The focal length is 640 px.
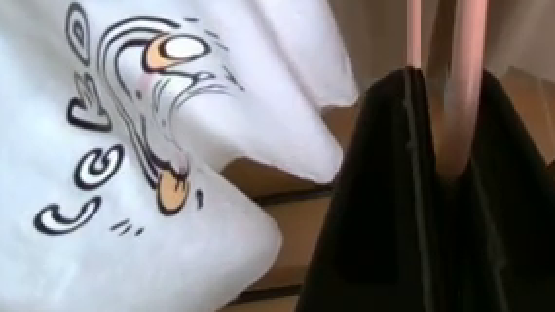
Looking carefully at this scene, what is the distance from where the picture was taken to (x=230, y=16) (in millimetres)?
397

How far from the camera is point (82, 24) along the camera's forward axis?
0.322m

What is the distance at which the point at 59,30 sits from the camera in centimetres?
30.0

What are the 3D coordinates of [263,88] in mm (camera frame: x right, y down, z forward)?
(-8, -54, 508)

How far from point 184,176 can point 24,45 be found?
0.205 m

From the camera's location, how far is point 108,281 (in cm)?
48.5

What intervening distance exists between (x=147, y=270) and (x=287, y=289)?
652 millimetres

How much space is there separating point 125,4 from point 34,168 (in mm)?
95

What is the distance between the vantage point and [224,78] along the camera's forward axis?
1.607ft

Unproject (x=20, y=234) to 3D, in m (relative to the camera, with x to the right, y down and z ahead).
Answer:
(-0.129, 0.040, 0.356)

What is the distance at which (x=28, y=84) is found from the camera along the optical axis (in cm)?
29.1

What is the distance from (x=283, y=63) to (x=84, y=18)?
0.195 metres

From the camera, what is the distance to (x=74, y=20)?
1.026ft

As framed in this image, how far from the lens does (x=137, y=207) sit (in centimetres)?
42.4

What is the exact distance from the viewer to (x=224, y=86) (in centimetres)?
50.8

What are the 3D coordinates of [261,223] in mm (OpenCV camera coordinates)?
(-13, 76, 749)
